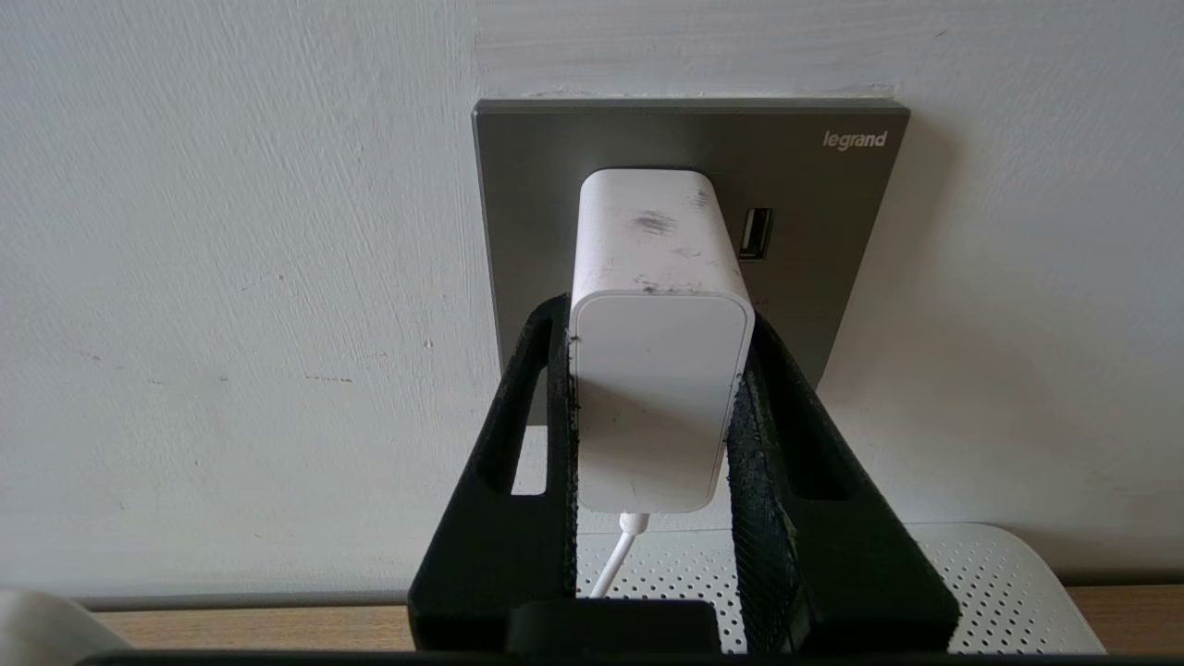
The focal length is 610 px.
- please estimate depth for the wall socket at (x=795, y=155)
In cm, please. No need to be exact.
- I'd say 12 cm.
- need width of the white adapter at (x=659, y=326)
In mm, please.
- 28 mm or so.
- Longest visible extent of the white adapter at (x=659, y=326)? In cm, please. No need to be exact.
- My estimate is 7 cm.
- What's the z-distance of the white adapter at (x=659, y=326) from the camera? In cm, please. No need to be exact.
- Around 9 cm.
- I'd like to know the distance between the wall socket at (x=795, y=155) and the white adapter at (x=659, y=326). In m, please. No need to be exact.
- I'd say 0.05 m.
